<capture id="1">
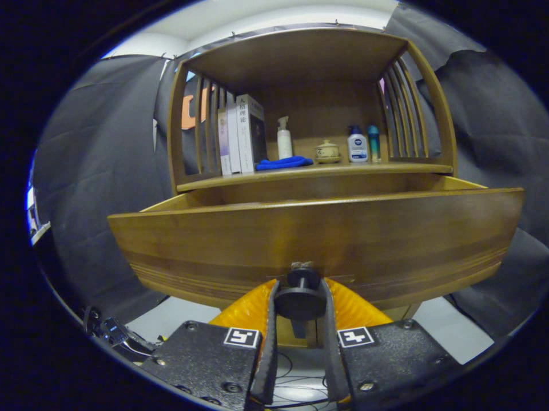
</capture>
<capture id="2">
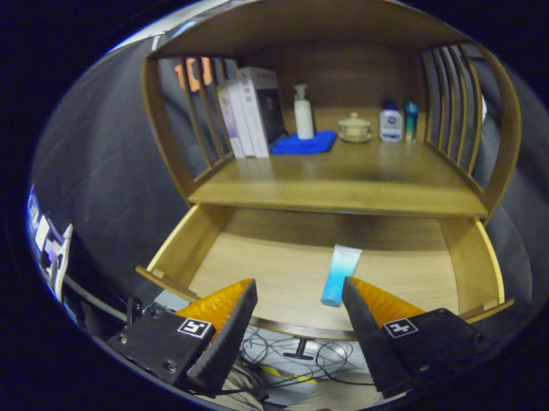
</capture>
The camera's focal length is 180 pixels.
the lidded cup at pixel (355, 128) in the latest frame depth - 37.8 centimeters
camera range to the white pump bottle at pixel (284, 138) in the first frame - 56.4 centimeters
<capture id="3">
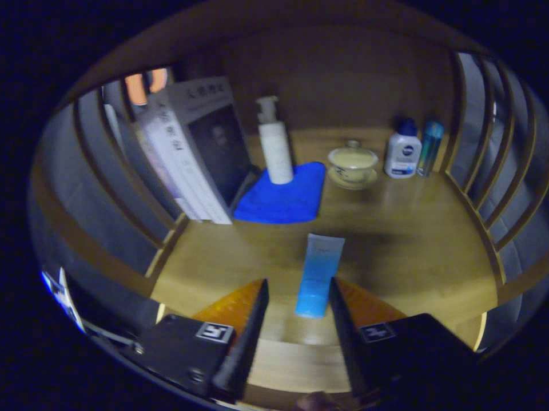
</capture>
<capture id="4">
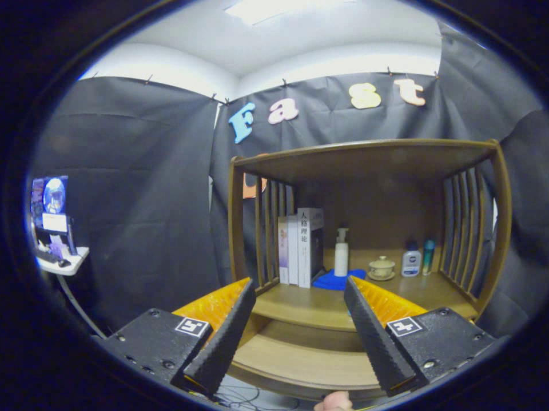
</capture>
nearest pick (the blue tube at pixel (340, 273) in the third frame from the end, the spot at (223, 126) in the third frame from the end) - The blue tube at pixel (340, 273) in the third frame from the end
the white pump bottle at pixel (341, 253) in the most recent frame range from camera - 52.6 centimeters
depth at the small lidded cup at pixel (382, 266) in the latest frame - 44.7 centimeters
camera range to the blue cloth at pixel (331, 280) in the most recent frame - 47.9 centimeters
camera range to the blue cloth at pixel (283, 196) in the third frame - 29.8 centimeters
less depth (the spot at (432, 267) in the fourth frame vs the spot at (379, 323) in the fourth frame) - The spot at (379, 323) in the fourth frame
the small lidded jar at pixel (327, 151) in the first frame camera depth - 52.0 centimeters
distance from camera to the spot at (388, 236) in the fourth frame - 50.7 centimeters
